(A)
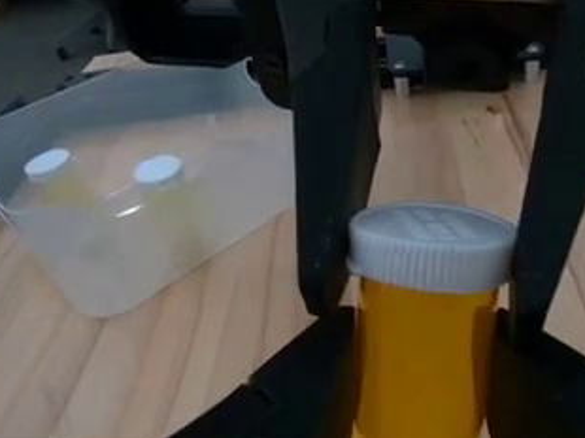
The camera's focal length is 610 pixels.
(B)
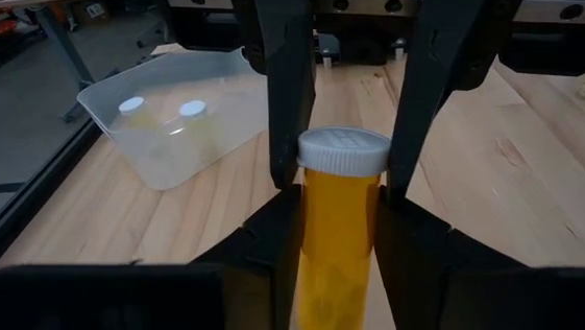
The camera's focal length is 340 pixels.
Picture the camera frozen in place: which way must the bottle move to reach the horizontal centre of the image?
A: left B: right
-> B
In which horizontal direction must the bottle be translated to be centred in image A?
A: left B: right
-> B
